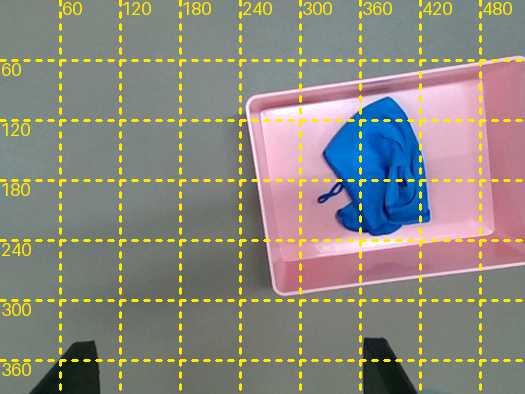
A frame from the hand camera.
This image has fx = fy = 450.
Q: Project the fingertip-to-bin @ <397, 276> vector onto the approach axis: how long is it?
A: About 37.5 centimeters.
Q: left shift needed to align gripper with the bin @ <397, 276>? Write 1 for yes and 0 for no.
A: 0
